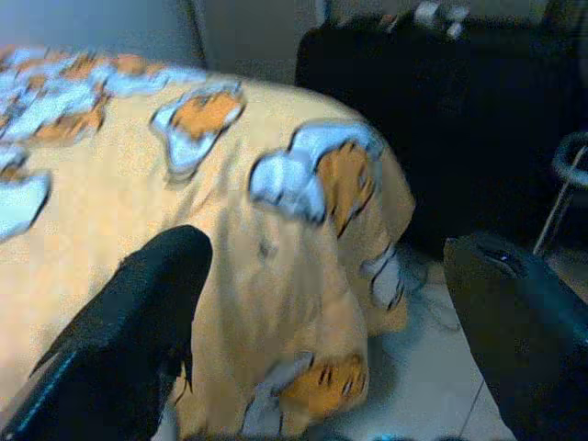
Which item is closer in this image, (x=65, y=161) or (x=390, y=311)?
(x=65, y=161)

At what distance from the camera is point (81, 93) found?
67.4 centimetres

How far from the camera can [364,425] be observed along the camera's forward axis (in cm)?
77.2

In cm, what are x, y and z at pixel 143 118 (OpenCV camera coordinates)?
(-22.2, -15.0, 54.0)

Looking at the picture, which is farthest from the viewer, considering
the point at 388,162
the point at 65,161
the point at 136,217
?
the point at 388,162

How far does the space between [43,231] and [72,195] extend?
5.7cm

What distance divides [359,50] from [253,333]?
0.746m

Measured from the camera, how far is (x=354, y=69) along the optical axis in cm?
93.0

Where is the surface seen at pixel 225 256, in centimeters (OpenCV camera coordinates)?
(-7.5, 3.6, 38.9)

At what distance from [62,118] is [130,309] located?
65.1 cm

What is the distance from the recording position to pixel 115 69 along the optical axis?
2.540ft

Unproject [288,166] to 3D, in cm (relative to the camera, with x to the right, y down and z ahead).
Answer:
(-1.2, -6.8, 46.2)

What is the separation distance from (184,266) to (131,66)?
0.833 metres

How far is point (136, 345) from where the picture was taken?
2.47 inches

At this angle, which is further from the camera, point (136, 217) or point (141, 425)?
point (136, 217)

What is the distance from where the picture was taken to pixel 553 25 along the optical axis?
76.9 cm

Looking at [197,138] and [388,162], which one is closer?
[197,138]

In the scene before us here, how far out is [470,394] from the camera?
2.622ft

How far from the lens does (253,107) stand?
1.776 feet

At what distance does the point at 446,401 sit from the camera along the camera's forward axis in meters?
0.794

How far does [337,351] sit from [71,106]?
586 mm

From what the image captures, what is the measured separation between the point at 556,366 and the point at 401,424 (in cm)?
82.6

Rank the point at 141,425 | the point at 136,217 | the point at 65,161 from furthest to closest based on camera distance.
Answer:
the point at 65,161, the point at 136,217, the point at 141,425
